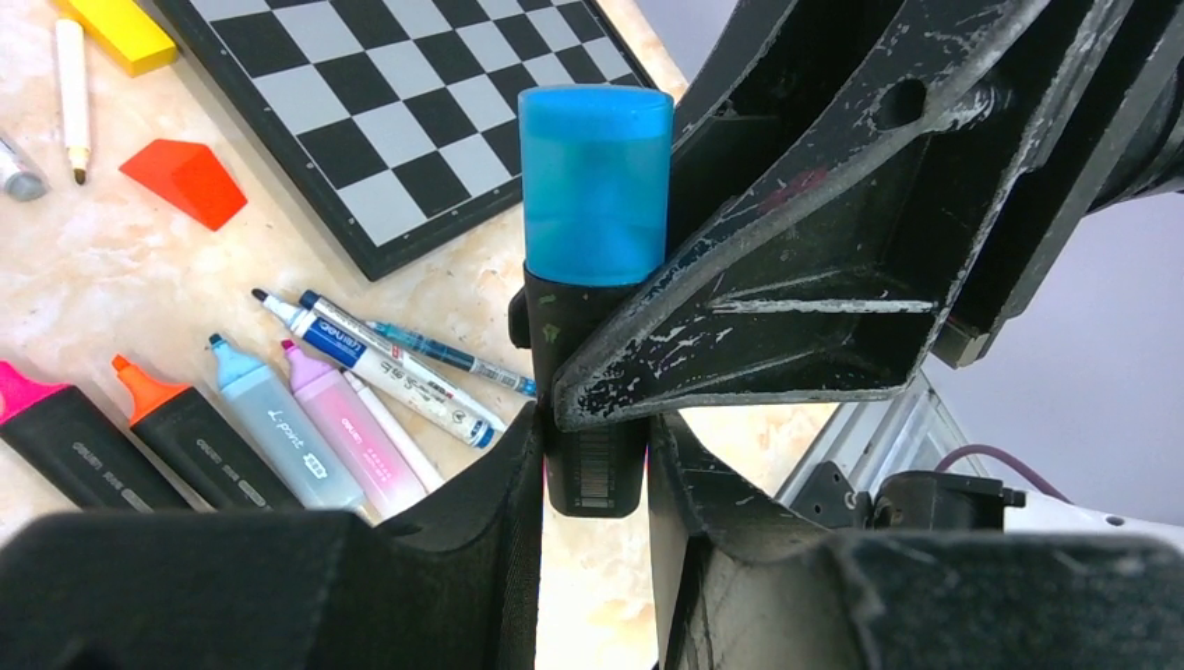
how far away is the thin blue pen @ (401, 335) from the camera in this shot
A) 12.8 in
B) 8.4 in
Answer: A)
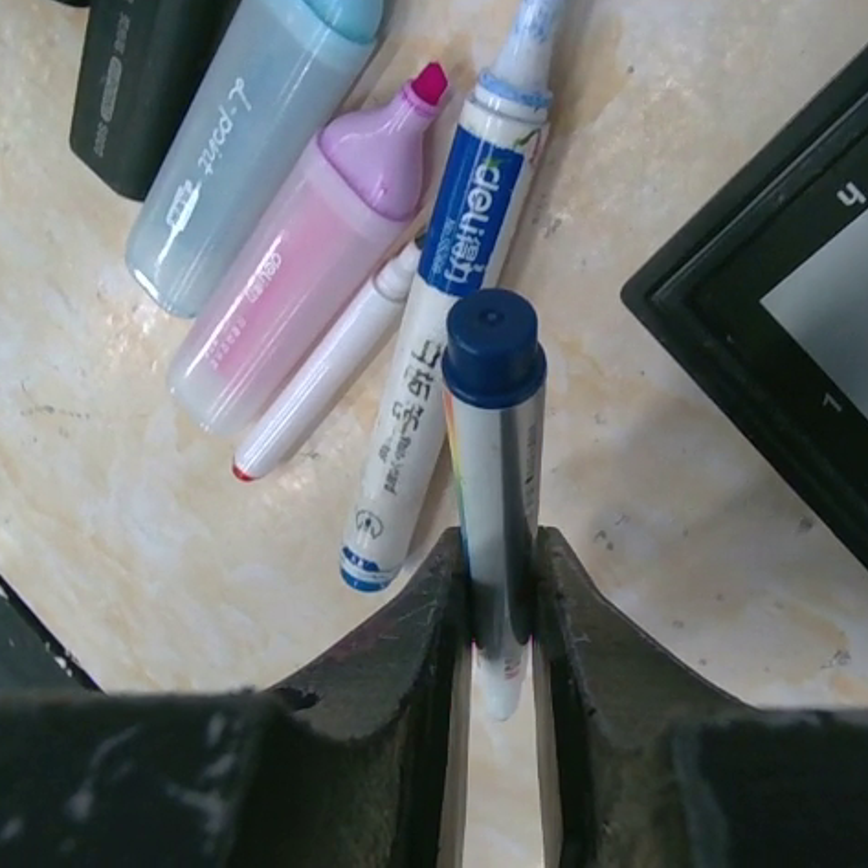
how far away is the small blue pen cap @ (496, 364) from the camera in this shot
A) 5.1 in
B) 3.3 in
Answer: B)
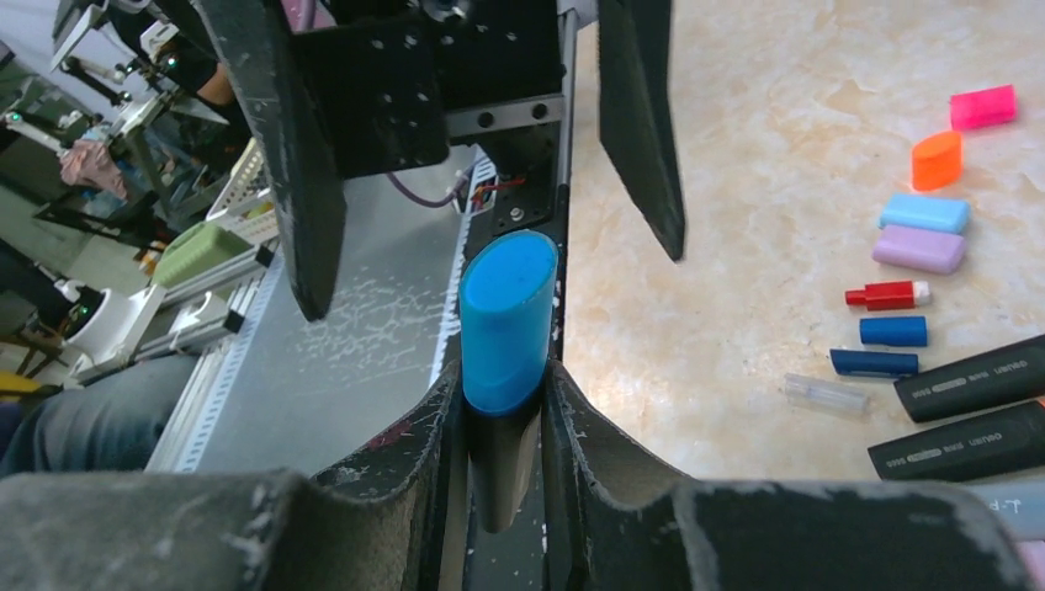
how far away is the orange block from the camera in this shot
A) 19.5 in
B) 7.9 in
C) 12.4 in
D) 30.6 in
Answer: C)
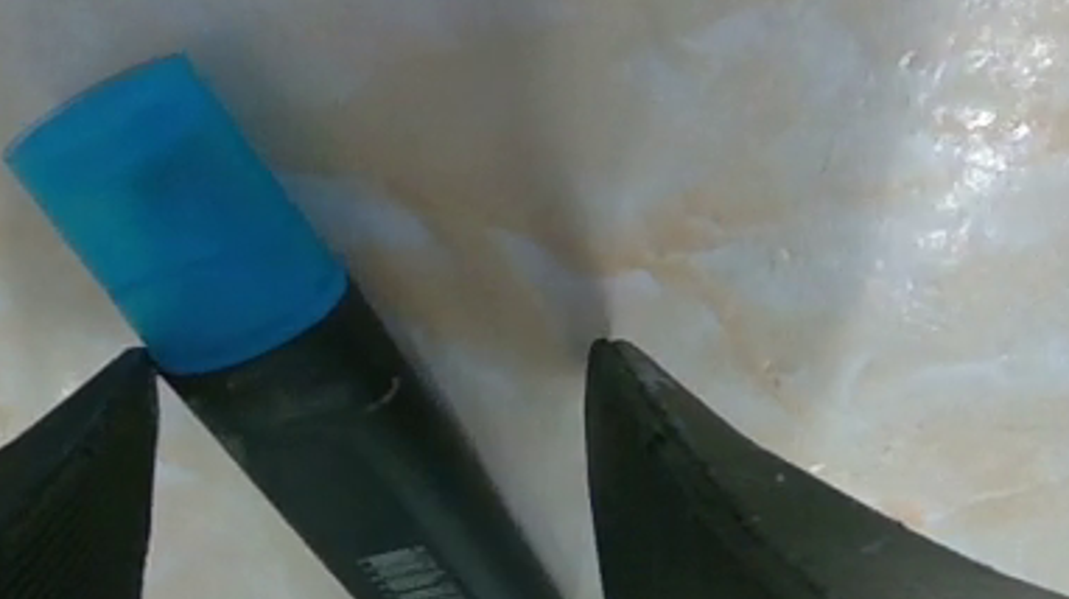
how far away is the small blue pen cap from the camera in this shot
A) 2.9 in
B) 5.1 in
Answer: B)
